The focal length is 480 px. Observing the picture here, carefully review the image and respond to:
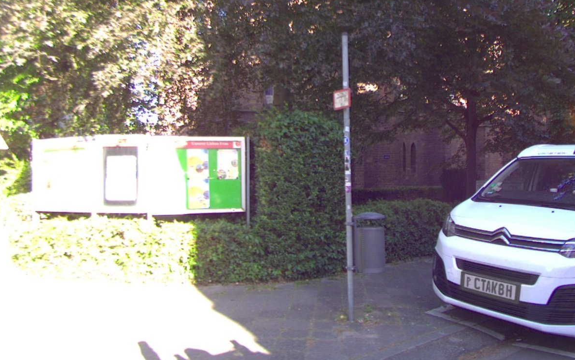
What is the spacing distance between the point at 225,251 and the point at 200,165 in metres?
1.30

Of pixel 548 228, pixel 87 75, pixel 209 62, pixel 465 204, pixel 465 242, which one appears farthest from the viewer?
pixel 87 75

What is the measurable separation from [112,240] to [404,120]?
13826 millimetres

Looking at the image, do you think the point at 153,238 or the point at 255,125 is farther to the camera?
the point at 255,125

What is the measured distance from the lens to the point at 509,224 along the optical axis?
457cm

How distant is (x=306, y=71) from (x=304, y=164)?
1.36 meters

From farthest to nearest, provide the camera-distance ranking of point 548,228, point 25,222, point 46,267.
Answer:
1. point 25,222
2. point 46,267
3. point 548,228

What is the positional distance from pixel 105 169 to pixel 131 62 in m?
1.70

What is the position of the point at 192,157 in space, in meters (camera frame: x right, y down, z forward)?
(-1.37, -0.31, 7.00)

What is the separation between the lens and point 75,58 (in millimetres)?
8913

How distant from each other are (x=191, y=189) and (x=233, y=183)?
0.60 meters

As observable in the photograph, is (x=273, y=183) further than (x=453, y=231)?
Yes

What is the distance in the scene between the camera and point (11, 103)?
1669 cm

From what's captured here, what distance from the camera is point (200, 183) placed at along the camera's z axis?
7020 millimetres

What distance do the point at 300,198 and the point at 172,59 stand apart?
2426 millimetres

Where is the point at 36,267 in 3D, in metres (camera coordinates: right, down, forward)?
(-3.69, 1.24, 7.22)

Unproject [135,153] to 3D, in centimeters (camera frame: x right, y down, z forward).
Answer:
(-212, -37, 683)

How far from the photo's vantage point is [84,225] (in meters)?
6.84

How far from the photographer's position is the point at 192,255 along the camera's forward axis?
21.7 feet

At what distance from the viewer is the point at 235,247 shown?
6.58 m

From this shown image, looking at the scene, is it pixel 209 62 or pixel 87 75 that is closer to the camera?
pixel 209 62

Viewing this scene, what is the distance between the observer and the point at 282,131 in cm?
660

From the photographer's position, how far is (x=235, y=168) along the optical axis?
23.4 ft
